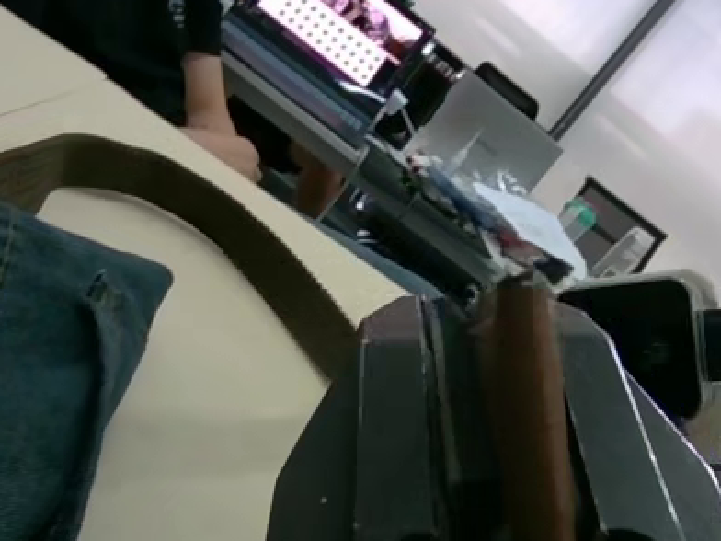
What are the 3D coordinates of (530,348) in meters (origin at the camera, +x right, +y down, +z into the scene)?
(0.015, 0.007, 0.064)

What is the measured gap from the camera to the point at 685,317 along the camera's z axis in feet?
0.64

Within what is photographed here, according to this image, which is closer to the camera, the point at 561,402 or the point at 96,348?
the point at 561,402

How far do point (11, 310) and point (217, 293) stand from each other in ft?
0.54

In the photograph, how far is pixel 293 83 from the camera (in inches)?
54.14

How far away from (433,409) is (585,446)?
0.01 metres

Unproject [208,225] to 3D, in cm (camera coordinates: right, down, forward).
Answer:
(-8.7, -2.5, 42.6)

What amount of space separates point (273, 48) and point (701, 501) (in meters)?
1.46

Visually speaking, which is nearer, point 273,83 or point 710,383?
point 710,383

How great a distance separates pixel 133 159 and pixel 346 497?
0.37 m

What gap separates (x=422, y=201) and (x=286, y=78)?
0.35 m

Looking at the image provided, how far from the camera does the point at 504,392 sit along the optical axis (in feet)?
0.21

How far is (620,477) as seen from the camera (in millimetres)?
61

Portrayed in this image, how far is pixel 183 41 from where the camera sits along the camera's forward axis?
3.333ft

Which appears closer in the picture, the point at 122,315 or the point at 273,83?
the point at 122,315

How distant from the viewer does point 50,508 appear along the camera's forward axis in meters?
0.20

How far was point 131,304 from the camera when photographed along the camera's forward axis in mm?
276

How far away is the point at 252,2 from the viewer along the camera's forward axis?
55.78 inches

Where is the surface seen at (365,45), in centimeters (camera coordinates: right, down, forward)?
(1.0, -43.7, 143.9)

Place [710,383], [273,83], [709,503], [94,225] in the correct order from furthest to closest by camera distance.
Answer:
[273,83]
[94,225]
[710,383]
[709,503]

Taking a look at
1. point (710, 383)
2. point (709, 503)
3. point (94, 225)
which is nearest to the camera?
point (709, 503)

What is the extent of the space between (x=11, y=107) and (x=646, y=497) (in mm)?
461

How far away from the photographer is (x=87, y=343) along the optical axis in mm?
248
